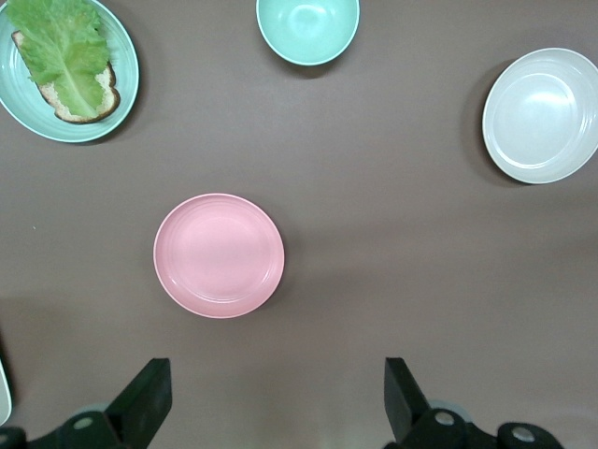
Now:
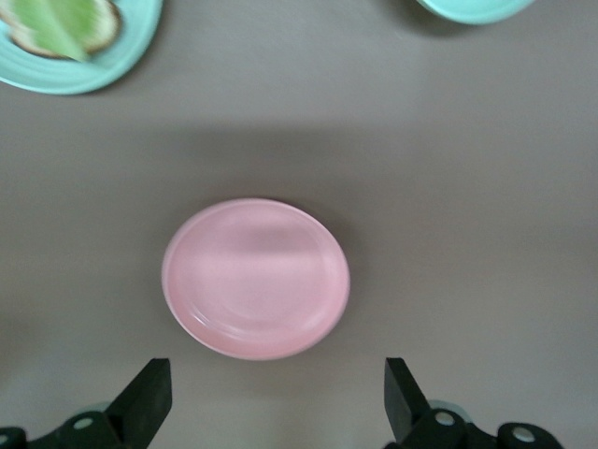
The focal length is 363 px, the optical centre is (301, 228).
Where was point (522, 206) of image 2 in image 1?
[398, 178]
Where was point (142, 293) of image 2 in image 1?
[141, 276]
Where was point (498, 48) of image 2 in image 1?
[349, 79]
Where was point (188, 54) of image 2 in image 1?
[158, 110]
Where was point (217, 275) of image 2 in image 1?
[192, 255]
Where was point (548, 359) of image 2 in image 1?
[460, 300]
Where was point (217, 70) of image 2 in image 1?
[177, 117]
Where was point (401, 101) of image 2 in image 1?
[295, 119]
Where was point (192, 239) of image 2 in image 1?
[172, 229]
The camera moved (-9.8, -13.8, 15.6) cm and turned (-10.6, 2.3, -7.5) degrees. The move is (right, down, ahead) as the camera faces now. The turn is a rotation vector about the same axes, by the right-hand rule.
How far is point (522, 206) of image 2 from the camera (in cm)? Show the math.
Match in image 1: (398, 178)
Lens distortion: small
Without the rotation = (398, 178) rotated by (10.6, -2.3, 7.5) degrees = (396, 121)
Disparity in x = 396 − 522 = -126 px
Pixels from centre = 396 − 301 = 95 px
Depth = (focal length × move right − pixels from centre × move ahead) ÷ disparity = (363 × (-9.8) − 95 × 15.6) ÷ (-126) = (-3557.4 − 1482) ÷ (-126) = -5039.4 ÷ (-126) = 40.0 cm
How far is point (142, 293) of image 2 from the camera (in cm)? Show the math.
Match in image 1: (141, 276)
Lens distortion: small
Without the rotation = (141, 276) rotated by (10.6, -2.3, 7.5) degrees = (123, 186)
Disparity in y = 186 − 293 = -107 px
Pixels from centre = 186 − 228 = -42 px
Depth = (focal length × move down − pixels from centre × move ahead) ÷ disparity = (363 × (-13.8) − (-42) × 15.6) ÷ (-107) = (-5009.4 − (-655.2)) ÷ (-107) = -4354.2 ÷ (-107) = 40.7 cm
